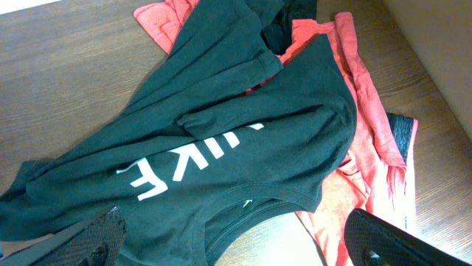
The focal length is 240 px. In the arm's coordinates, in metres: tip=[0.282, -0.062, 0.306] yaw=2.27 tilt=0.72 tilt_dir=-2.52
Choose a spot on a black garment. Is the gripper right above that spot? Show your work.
Black garment: pixel (190, 199)
Where the gripper would land: (220, 207)
Offset right in the image: about -0.047 m
Offset up in the image: about 0.011 m
Image right, in the arm's axes = (cos(yaw), sin(yaw)) = (cos(2.27), sin(2.27)) = (-0.644, 0.765)
Image up, in the arm's axes = (-sin(yaw), cos(yaw)) = (-0.765, -0.644)
Move = offset right * image right + offset up * image up = -0.047 * (-0.644, 0.765) + 0.011 * (-0.765, -0.644) = (0.022, -0.043) m
Goal = tip + move = (0.282, -0.062) + (0.022, -0.043) = (0.304, -0.105) m
Distance to move = sqrt(0.022^2 + (-0.043)^2) = 0.048 m
Lined up (within 0.02 m)? 0.048 >= 0.02, so no
